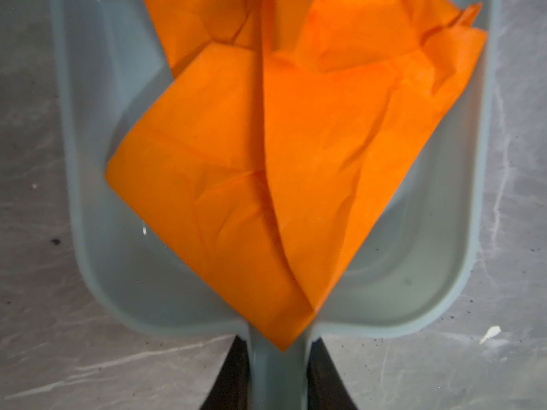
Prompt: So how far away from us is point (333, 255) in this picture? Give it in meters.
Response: 0.068 m.

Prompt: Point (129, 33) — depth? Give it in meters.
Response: 0.075 m.

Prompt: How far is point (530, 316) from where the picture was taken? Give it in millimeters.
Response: 127 mm.

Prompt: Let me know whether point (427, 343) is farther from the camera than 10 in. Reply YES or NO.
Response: NO.

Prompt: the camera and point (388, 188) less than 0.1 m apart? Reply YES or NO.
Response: YES.

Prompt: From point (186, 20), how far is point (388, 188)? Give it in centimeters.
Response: 7.6 cm.

